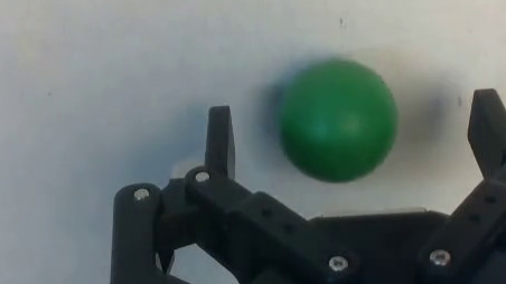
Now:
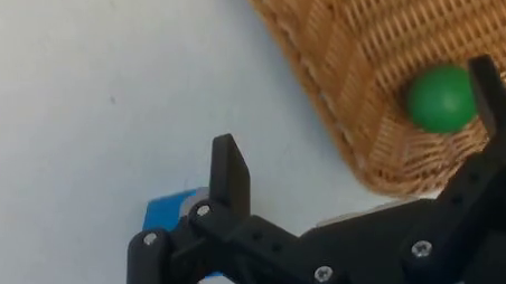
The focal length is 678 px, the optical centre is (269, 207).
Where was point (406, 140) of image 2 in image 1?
out of view
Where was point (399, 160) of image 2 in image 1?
out of view
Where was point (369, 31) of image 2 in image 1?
out of view
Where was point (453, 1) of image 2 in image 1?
out of view
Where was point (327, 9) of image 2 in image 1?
out of view
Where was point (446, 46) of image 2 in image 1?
out of view
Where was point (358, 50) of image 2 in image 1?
out of view
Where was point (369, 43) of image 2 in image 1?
out of view
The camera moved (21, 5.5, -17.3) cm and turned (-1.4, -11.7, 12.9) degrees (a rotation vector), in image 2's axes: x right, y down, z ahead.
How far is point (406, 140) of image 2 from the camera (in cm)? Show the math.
Match in image 1: out of view, so can't triangulate
Depth ≈ 44.5 cm
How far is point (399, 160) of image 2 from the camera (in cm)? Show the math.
Match in image 1: out of view, so can't triangulate
Depth ≈ 43.9 cm
